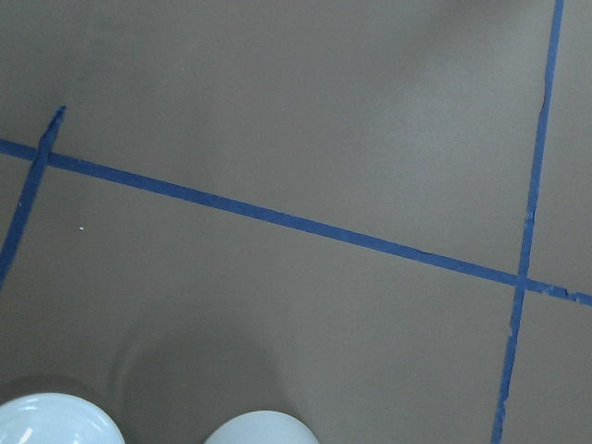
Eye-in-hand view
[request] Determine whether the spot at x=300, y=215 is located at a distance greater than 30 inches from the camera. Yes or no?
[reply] No.
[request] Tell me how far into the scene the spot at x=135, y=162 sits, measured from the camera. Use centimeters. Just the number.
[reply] 32.0
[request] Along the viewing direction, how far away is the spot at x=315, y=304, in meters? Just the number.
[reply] 0.338
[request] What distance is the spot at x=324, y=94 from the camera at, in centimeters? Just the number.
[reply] 35.6
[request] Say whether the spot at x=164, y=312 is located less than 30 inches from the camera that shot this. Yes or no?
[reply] Yes.
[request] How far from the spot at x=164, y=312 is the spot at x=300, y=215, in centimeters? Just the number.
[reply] 12.5
